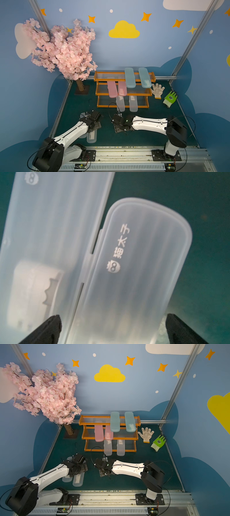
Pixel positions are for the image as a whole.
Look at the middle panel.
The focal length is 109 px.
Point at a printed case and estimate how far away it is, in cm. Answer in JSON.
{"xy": [137, 275], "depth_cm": 10.3}
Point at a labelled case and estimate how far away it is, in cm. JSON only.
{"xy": [54, 233], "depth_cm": 10.0}
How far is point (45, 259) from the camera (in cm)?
10.2
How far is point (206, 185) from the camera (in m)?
0.097
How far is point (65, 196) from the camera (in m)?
0.097
